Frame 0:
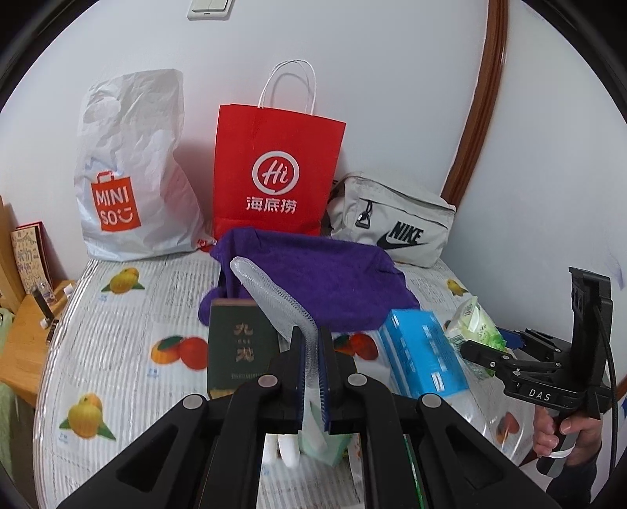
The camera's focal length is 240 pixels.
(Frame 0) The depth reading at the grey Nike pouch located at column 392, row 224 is 51.6 cm.
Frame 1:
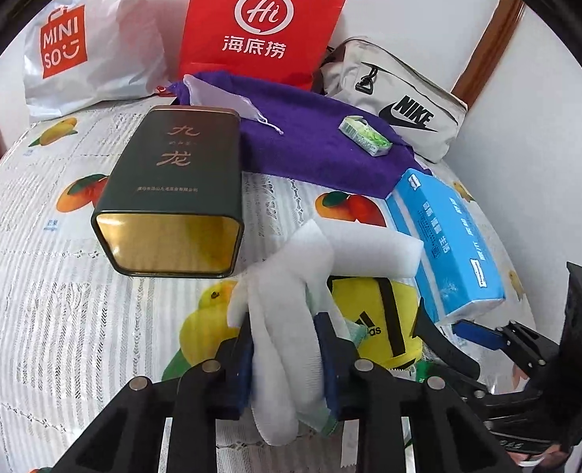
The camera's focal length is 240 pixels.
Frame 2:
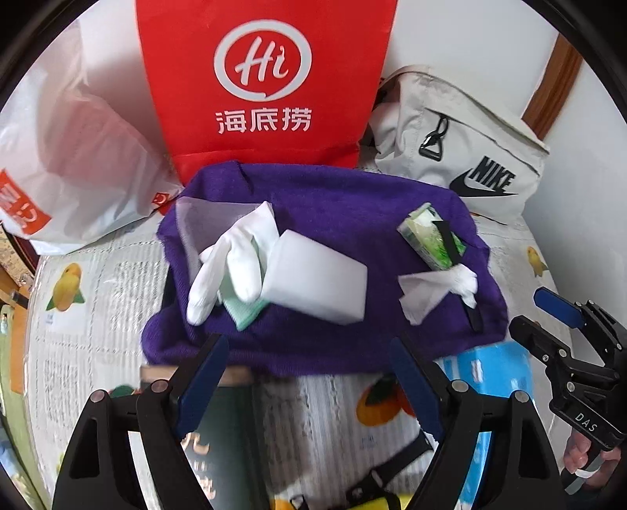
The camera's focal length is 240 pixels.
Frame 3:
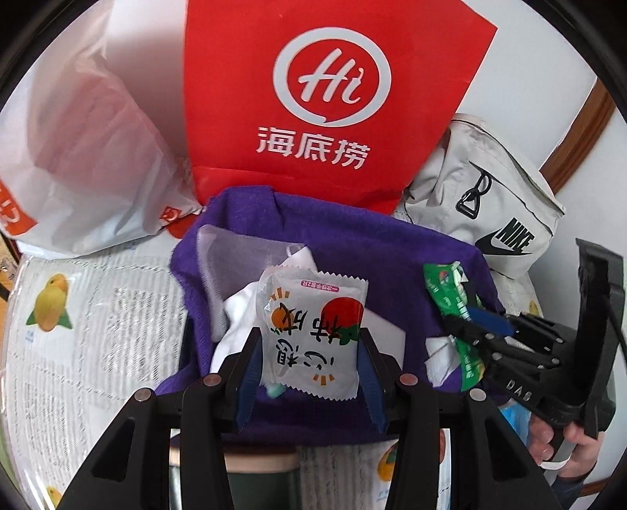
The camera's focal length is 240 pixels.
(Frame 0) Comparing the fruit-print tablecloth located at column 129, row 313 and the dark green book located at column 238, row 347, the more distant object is the fruit-print tablecloth.
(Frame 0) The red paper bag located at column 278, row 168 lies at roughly 40.2 cm from the camera.
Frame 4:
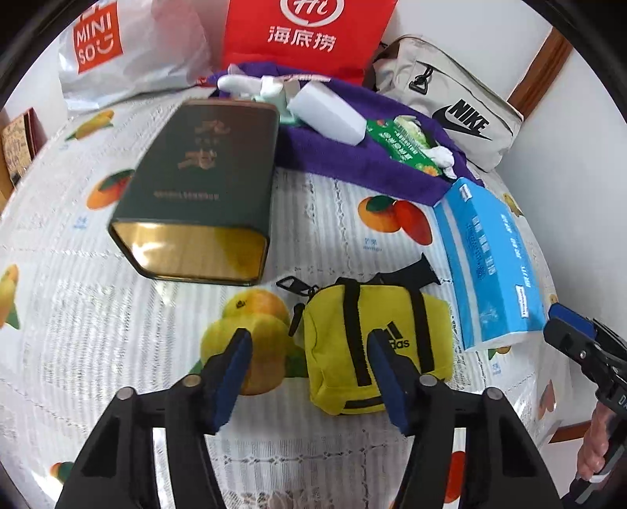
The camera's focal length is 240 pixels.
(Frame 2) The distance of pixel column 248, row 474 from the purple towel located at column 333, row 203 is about 27.0 cm.
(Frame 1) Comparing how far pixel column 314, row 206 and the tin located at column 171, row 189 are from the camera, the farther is pixel column 314, row 206.
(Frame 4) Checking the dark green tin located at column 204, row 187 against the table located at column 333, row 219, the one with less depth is the dark green tin.
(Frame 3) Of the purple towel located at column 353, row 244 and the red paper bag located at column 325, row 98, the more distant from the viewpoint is the purple towel.
